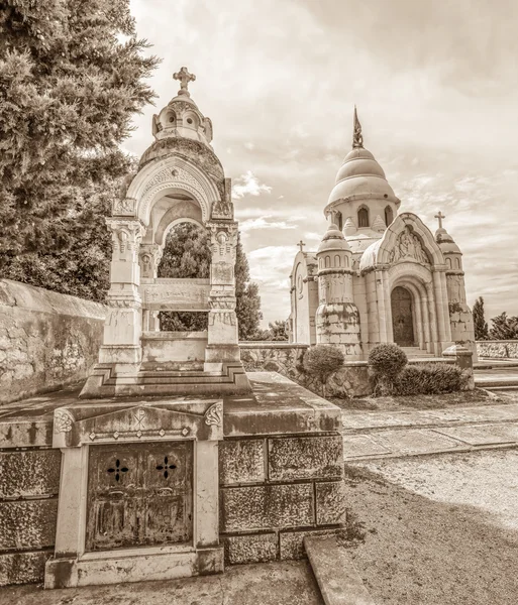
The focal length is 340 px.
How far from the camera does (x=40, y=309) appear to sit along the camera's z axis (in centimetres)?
448

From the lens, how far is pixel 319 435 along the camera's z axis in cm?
320

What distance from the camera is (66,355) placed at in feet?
16.6

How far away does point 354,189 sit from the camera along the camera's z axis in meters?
21.2

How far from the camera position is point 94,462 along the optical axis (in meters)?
2.96

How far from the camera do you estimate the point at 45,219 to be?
18.2 ft

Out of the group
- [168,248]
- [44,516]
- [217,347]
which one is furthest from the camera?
[168,248]

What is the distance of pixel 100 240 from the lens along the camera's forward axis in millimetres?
8852

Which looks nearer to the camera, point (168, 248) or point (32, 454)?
point (32, 454)

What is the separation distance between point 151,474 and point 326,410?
167 cm

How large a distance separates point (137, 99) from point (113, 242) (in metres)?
2.68

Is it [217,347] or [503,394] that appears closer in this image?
[217,347]

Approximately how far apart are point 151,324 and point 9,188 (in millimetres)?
2656

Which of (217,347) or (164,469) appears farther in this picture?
(217,347)

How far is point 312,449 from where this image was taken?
3.19 m

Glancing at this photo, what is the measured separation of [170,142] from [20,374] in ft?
11.7

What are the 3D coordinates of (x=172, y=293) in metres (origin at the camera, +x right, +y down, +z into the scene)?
(-1.19, -0.12, 4.70)

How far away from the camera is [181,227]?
62.4 feet

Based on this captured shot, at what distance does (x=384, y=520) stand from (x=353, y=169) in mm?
22329

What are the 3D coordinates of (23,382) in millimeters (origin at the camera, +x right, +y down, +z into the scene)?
(-2819, 962, 4105)

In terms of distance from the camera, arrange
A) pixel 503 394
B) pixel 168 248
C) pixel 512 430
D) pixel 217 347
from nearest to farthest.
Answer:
pixel 217 347
pixel 512 430
pixel 503 394
pixel 168 248

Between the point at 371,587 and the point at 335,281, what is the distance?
45.6ft

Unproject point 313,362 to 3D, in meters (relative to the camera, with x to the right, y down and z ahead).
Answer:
(1.86, 2.05, 11.70)
